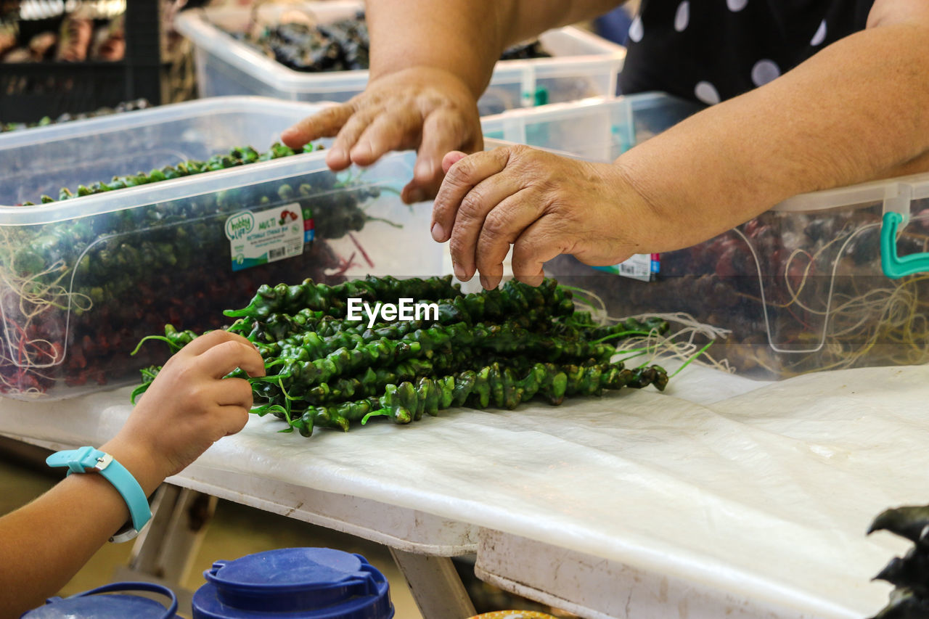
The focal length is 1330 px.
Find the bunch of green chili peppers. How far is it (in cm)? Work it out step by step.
Position in the image: (423, 350)
Endpoints: (144, 339), (664, 331)
Apparent size = √((664 - 144)² + (339 - 331)²) = 520 px
Physical size ≈ 40.5 cm
Distance from the camera = focal length × physical size / apparent size = 1330 × 40.5 / 520 = 103.6 cm
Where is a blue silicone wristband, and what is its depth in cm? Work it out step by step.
Position in the image: (112, 477)
Endpoints: (68, 450), (151, 519)
Apparent size = √((151 - 68)² + (519 - 450)²) = 108 px
Physical size ≈ 7.0 cm
Distance from the camera = focal length × physical size / apparent size = 1330 × 7.0 / 108 = 86.2 cm
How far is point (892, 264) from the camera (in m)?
1.054
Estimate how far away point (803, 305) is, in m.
1.088
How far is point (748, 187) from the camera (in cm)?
102.8
